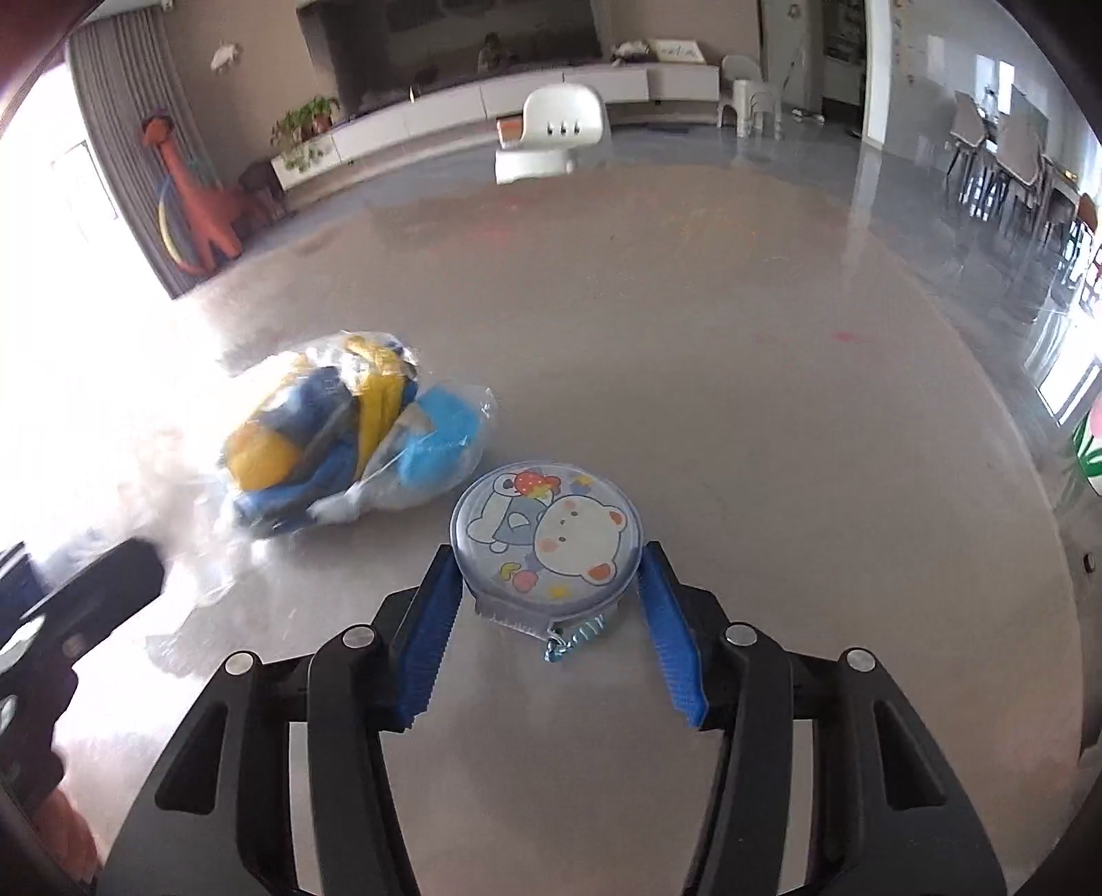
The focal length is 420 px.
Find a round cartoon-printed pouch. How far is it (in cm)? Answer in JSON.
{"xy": [545, 540], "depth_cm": 11.1}
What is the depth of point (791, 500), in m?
0.14
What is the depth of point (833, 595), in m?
0.12
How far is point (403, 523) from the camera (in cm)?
16.0
